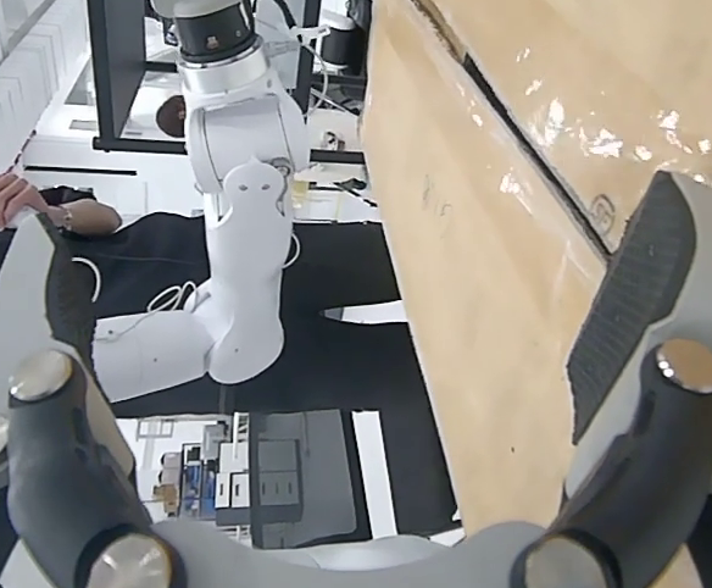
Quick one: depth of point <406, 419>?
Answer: 120.5 centimetres
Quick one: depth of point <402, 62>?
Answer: 27.4 centimetres
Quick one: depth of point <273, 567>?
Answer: 6.5 centimetres
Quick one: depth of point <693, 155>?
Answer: 10.1 centimetres
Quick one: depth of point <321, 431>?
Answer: 134.3 centimetres
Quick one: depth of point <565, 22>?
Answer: 13.6 centimetres
